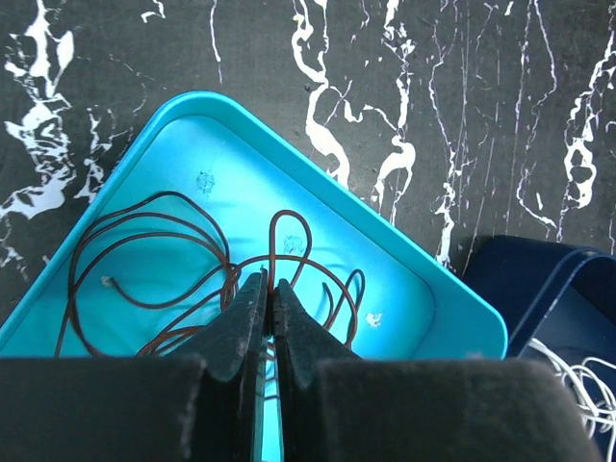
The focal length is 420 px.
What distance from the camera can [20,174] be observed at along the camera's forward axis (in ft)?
0.58

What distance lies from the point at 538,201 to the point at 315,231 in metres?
0.15

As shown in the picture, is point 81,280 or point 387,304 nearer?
point 81,280

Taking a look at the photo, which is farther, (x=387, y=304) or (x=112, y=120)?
(x=387, y=304)

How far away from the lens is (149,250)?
0.19m

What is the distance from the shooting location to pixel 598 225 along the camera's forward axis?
28.3cm

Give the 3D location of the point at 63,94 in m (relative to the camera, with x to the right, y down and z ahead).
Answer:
(-0.110, -0.062, 0.179)

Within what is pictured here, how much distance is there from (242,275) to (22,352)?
0.11m

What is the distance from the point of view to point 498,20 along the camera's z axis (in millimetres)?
246

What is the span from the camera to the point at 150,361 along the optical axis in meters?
0.03

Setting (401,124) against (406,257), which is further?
(401,124)

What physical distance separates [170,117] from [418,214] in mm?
144

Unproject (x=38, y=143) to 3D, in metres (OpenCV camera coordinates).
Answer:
(-0.121, -0.039, 0.177)

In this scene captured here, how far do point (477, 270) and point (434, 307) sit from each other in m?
0.03

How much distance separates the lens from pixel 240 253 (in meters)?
0.21

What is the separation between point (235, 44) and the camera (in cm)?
20.1

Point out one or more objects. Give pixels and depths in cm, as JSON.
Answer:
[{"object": "teal tray", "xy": [193, 155], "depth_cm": 19.6}]

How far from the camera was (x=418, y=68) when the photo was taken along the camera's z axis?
0.23 metres
